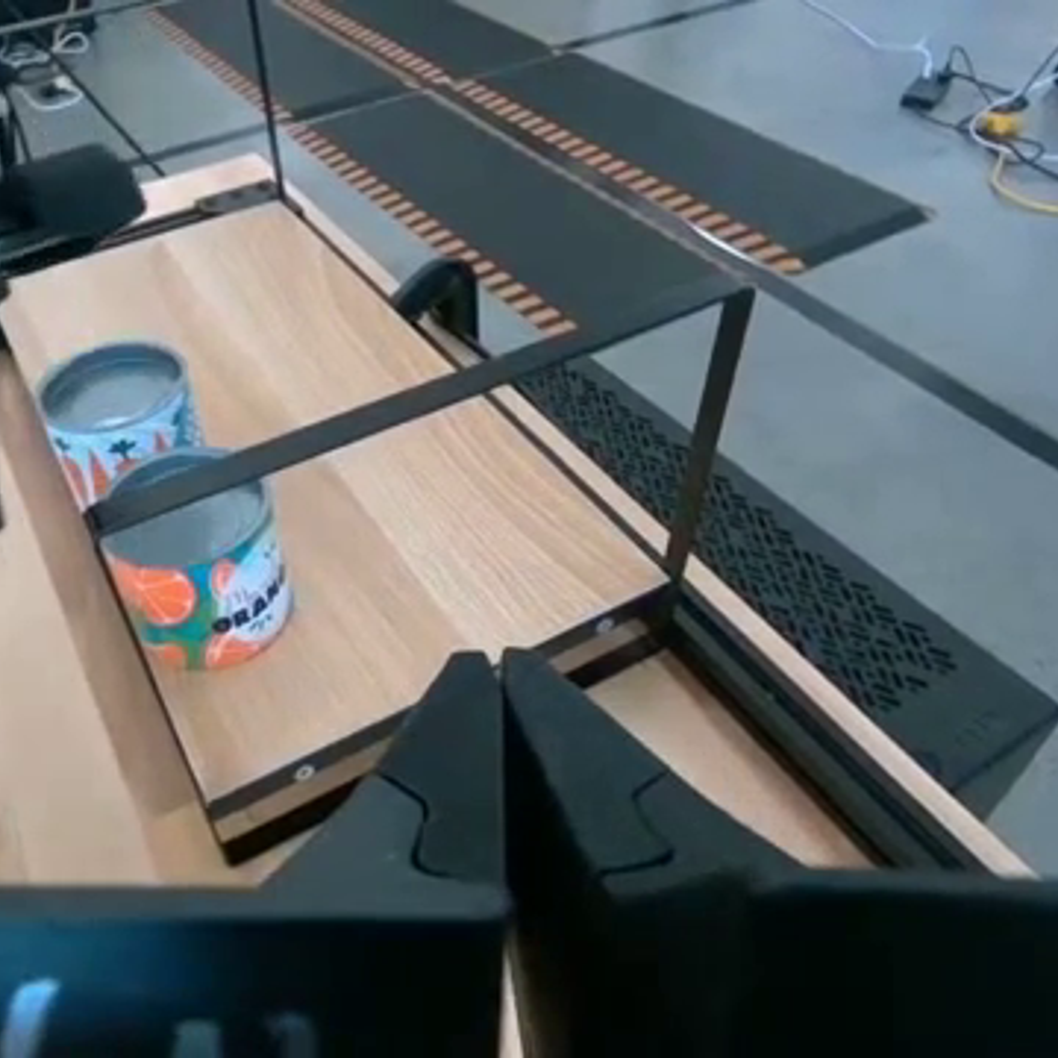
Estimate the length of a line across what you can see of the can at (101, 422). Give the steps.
Real size ≈ 5.8 cm
Edges: (54, 442), (187, 386)
Size in the image = √((187 − 54)² + (442 − 386)²) = 144 px
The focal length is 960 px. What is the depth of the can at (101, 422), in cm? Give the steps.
Depth = focal length × real size ÷ size in the image = 960 × 5.8 ÷ 144 = 38.7 cm
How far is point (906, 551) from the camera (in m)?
1.576
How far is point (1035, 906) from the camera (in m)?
0.035
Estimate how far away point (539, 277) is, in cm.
226.5
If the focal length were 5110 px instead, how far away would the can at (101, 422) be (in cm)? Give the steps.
Depth = focal length × real size ÷ size in the image = 5110 × 5.8 ÷ 144 = 205.8 cm
